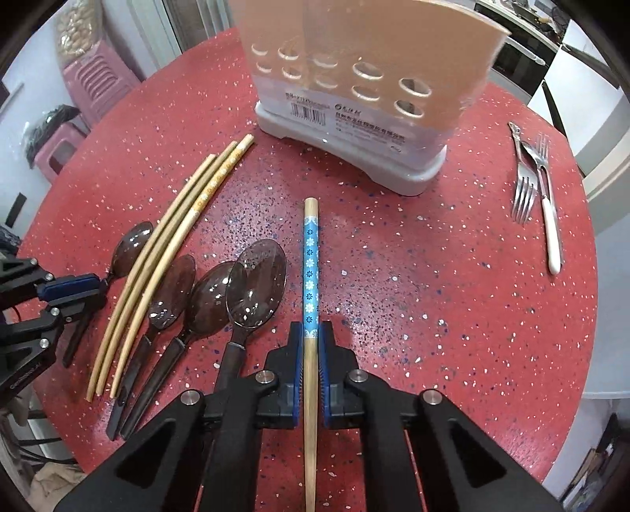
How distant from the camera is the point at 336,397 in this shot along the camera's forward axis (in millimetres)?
71

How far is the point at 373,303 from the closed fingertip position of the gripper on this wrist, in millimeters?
41

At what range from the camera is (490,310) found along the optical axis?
0.130 m

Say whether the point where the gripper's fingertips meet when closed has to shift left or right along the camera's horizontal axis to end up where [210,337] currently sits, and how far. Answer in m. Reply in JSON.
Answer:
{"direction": "left", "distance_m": 0.061}

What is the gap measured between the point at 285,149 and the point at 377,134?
0.262 ft

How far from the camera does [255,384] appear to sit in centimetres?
7.4

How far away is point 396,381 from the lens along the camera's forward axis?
122 mm

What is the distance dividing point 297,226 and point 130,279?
129mm

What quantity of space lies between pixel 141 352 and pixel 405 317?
0.562 ft

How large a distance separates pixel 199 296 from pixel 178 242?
0.045 metres

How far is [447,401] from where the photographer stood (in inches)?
2.41

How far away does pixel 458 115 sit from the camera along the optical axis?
91 millimetres

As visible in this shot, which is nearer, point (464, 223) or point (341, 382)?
point (341, 382)

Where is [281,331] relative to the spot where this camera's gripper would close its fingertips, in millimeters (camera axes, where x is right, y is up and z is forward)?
(-16, 1, 6)

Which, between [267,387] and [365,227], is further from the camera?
[365,227]

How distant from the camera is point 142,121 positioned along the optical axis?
0.215 meters

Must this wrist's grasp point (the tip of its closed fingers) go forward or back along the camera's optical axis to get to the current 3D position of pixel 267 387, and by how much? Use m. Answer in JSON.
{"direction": "back", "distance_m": 0.056}

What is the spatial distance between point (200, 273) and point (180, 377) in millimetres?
70

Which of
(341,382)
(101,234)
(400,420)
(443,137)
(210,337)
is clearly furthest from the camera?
(101,234)

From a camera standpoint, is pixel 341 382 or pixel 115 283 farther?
pixel 115 283

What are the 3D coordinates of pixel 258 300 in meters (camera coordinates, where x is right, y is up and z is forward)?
(-0.028, -0.018, 0.132)

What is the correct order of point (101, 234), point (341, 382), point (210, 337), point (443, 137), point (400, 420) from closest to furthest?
point (400, 420), point (341, 382), point (443, 137), point (210, 337), point (101, 234)

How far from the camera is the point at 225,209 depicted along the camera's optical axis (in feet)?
0.528

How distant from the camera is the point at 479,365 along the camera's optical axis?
0.393ft

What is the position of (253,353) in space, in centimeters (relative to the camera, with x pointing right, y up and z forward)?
(-3.2, -4.9, 13.1)

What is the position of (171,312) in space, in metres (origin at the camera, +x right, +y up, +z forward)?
(-0.083, -0.026, 0.127)

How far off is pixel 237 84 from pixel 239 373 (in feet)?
0.983
